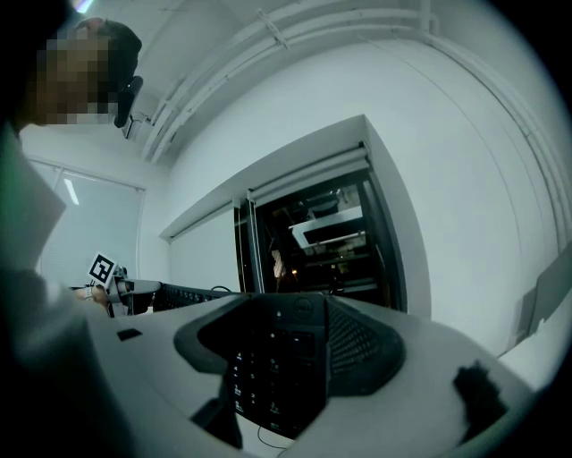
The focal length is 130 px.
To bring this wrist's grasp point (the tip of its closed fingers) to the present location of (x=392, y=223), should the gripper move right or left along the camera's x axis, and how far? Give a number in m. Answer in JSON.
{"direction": "right", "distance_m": 0.493}

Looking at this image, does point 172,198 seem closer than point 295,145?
No

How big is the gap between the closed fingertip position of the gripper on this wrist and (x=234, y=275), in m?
0.782

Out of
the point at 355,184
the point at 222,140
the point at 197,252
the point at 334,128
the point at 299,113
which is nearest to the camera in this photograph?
the point at 334,128

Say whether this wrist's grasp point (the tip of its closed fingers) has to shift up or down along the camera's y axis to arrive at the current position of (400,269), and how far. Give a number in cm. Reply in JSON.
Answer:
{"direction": "down", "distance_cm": 13.8}

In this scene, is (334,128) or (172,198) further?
(172,198)

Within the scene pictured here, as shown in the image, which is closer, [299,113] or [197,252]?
[299,113]

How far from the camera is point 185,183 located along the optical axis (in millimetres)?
1028

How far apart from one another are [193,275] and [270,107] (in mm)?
1397

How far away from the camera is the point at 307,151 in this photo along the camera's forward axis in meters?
0.595

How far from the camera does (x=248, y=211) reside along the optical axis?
33.30 inches

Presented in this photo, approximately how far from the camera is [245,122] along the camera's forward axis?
29.49 inches

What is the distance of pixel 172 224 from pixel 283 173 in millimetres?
1168

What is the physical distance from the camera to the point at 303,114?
535 mm

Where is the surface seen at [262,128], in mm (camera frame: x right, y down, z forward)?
(-145, -562, 650)

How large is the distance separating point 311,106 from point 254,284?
3.358ft

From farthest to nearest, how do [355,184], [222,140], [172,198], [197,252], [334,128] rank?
[172,198] > [197,252] > [222,140] > [355,184] > [334,128]

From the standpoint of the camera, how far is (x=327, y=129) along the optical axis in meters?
0.481

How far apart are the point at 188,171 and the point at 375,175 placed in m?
1.503

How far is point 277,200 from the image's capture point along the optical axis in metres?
0.805

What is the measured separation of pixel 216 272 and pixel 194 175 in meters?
0.808

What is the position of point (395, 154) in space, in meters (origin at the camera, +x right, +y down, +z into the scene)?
(0.361, -0.249, 0.348)

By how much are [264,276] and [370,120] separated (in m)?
0.927

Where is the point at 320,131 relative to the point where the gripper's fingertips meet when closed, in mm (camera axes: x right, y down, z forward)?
(143, -463, 382)

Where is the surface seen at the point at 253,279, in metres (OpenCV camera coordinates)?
(-0.216, 0.318, 0.792)

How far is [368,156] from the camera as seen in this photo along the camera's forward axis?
564 mm

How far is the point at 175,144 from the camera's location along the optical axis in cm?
155.1
